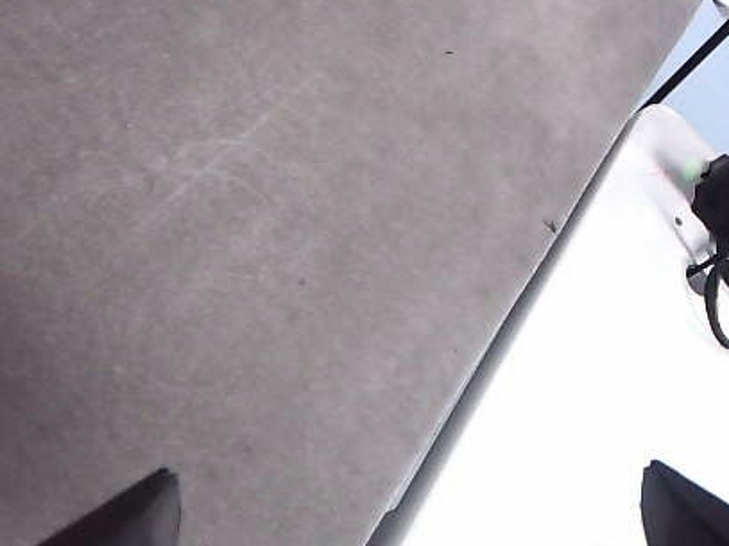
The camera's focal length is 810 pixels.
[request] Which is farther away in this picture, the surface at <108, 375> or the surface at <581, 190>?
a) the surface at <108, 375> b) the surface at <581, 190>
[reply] b) the surface at <581, 190>
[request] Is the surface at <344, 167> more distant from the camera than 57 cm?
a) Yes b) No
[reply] b) No
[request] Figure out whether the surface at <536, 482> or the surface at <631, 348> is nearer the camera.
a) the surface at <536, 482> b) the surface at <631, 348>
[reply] a) the surface at <536, 482>
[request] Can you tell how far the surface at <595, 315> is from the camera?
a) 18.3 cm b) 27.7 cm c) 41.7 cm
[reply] c) 41.7 cm
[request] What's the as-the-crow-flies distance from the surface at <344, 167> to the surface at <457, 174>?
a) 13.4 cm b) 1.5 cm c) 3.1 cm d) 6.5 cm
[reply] d) 6.5 cm
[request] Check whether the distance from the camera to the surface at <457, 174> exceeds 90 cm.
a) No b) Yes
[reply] a) No
